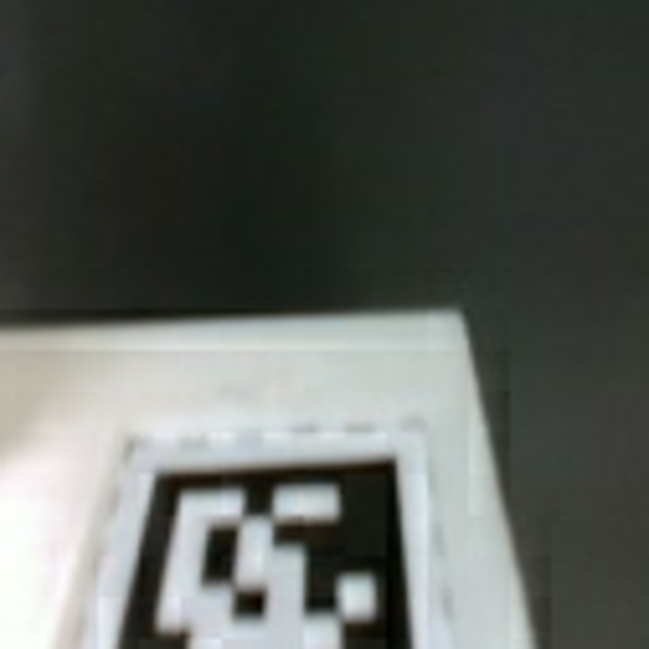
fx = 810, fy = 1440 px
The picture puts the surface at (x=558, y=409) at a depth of 15.0 centimetres.
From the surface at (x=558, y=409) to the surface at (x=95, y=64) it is 8.9 centimetres.
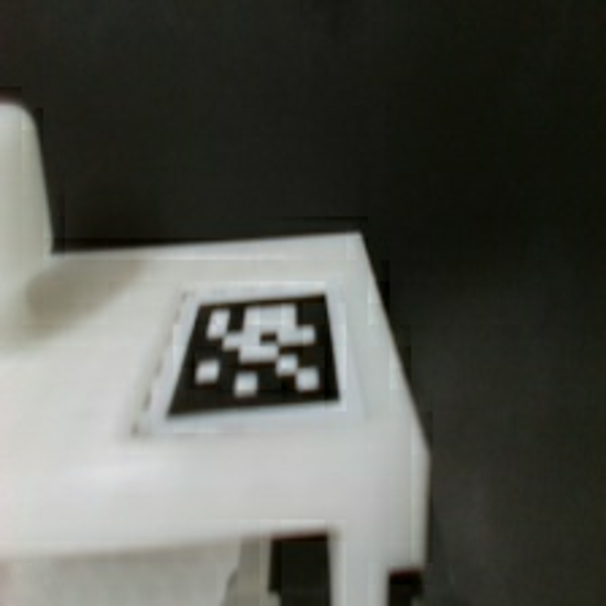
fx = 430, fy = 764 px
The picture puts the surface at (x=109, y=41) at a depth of 7.8 centimetres.
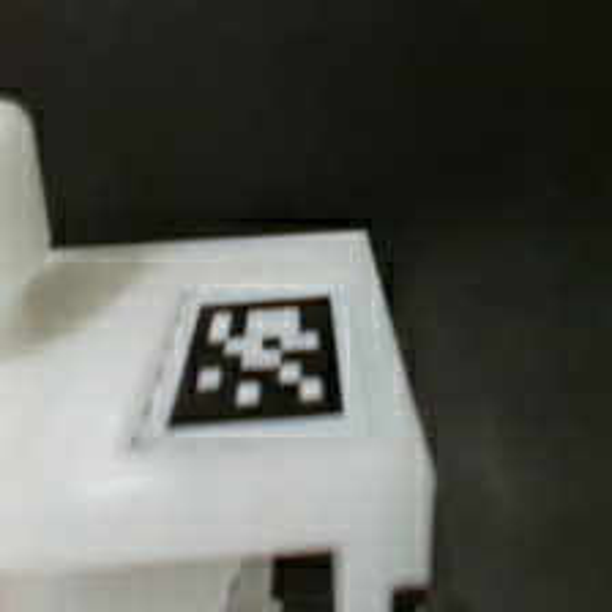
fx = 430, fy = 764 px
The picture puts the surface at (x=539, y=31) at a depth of 8.8 centimetres.
